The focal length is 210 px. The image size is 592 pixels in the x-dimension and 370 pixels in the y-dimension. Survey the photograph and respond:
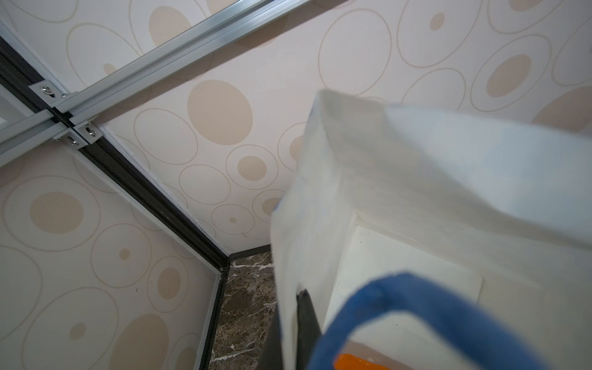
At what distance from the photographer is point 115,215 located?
0.370 metres

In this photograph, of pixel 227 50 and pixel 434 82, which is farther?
pixel 434 82

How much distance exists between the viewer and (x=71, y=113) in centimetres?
30.4

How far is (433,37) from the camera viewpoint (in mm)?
283

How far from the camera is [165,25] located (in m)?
0.264

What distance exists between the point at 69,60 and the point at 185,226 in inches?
12.67

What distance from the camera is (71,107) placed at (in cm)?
29.6

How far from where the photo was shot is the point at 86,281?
307mm

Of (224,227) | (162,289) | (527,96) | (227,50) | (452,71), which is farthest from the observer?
(224,227)

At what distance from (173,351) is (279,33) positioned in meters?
0.556

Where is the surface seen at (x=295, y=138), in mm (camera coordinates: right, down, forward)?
(3, -79, 375)

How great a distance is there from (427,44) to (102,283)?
591 mm

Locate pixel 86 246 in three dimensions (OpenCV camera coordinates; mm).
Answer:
(-321, 88, 319)

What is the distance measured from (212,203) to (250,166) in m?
0.136

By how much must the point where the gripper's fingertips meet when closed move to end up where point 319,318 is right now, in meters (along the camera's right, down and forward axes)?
(0.025, 0.064, 0.097)

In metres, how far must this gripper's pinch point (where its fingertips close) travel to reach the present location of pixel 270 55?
0.298

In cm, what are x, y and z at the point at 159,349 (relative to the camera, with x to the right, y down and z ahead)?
(-24.8, 28.4, 38.2)

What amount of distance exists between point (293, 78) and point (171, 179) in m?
0.308

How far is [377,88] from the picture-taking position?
32.5cm

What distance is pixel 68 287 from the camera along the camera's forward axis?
0.944 feet

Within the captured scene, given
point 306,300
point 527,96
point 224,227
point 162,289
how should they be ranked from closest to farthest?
point 306,300
point 527,96
point 162,289
point 224,227

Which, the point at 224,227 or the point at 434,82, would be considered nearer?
the point at 434,82

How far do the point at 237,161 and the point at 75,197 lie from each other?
0.252m

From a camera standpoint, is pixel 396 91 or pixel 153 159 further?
pixel 153 159

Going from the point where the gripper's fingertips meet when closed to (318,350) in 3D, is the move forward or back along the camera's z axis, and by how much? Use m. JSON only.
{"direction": "back", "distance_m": 0.033}

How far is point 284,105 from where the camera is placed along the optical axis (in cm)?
33.6

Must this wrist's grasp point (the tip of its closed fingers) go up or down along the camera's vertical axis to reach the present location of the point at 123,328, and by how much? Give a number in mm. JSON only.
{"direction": "down", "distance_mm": 168}
